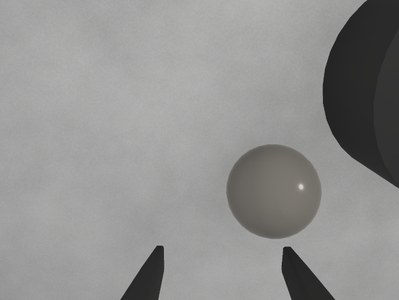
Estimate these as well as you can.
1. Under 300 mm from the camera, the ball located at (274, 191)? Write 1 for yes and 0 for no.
1
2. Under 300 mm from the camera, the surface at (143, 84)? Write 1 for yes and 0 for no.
1
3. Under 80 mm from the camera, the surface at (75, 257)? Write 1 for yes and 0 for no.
0
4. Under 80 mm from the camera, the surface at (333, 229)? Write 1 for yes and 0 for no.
0
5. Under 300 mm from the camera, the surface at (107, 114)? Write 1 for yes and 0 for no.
1
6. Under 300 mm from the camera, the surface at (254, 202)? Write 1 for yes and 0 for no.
1
